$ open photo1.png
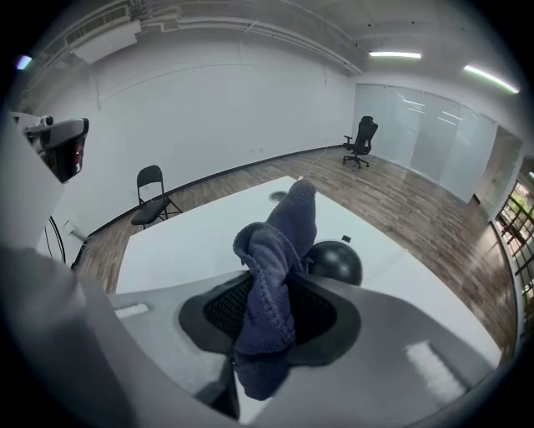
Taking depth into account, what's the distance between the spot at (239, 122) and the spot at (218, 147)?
0.63 m.
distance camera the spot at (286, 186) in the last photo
0.41 m.
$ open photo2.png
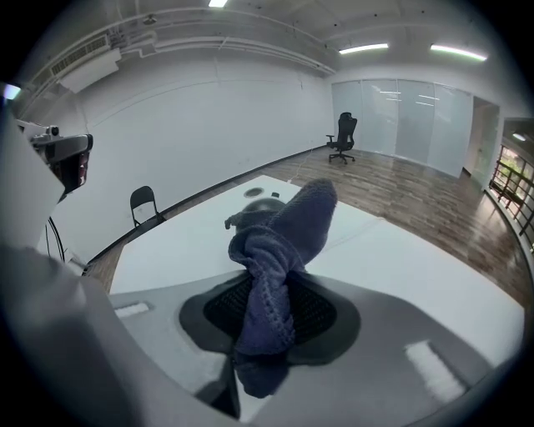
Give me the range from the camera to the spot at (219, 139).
2.20 m.
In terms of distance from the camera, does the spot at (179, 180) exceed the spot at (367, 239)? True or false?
True.
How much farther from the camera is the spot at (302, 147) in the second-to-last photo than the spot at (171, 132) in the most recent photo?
1.37 m.
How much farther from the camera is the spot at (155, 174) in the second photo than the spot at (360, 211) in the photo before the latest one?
0.43 m.
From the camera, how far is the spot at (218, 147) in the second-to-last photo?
2.17 m.
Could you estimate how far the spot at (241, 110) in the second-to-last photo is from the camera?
2.00 m.
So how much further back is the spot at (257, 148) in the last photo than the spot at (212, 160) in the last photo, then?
0.44 m.
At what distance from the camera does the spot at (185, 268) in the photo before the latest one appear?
0.20 m.
